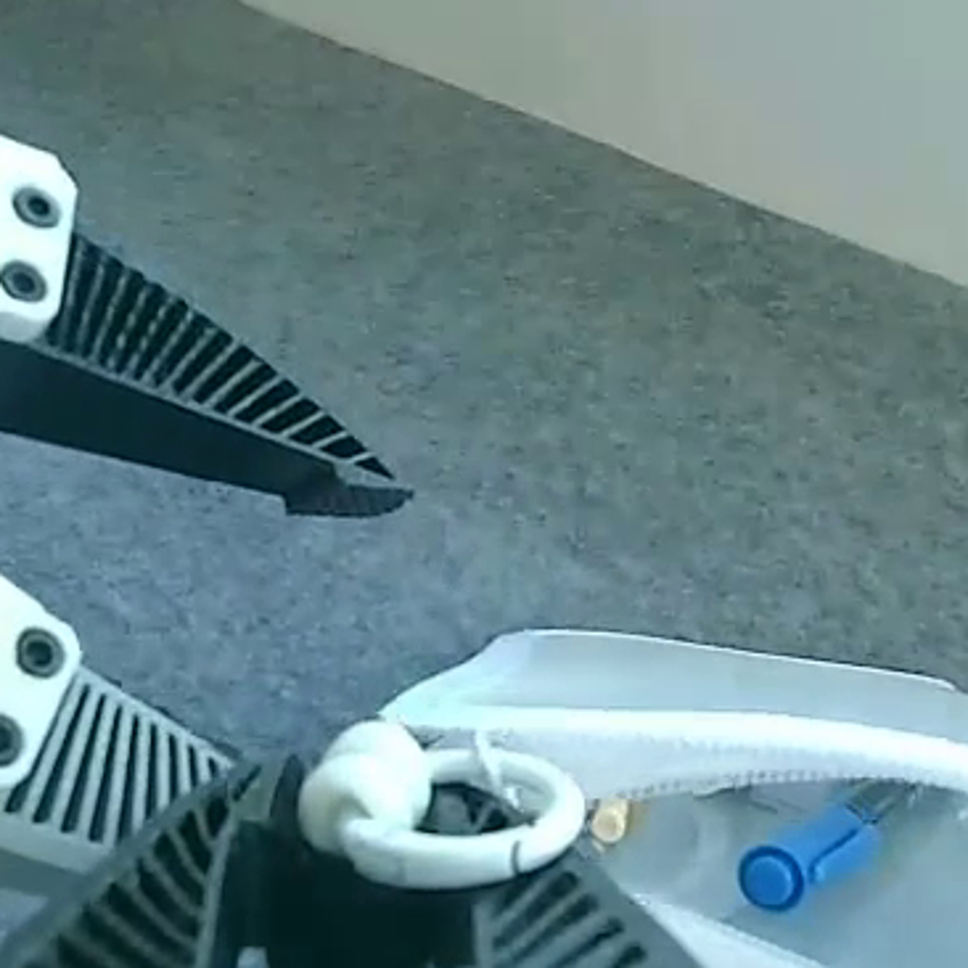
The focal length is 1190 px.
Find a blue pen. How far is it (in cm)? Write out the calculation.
Location: (810, 855)
Edge pixels: (743, 896), (915, 791)
Span in the image = sqrt((915 - 743)^2 + (896 - 791)^2) = 202 px
Actual span ≈ 5.1 cm
Distance from the camera = focal length * actual span / span in the image = 1190 * 5.1 / 202 = 30.0 cm
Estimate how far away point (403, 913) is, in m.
0.114
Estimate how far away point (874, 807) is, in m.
0.299
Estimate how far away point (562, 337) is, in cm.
46.8
